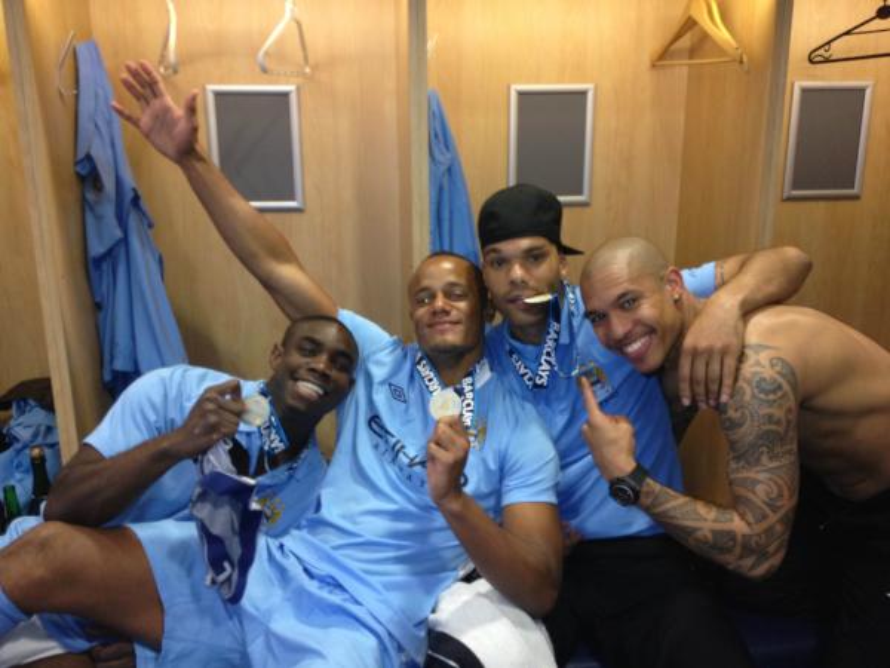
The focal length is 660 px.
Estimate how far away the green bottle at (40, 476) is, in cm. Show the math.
Edges: (40, 445), (37, 514)
True size ≈ 24.6 cm
Size in the image = sqrt((40 - 37)^2 + (514 - 445)^2) = 69 px
Depth = focal length * true size / size in the image = 660 * 24.6 / 69 = 235.3 cm
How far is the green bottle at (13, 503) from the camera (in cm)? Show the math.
Edges: (8, 484), (12, 520)
True size ≈ 12.7 cm
Size in the image = sqrt((12 - 8)^2 + (520 - 484)^2) = 36 px
Depth = focal length * true size / size in the image = 660 * 12.7 / 36 = 232.8 cm
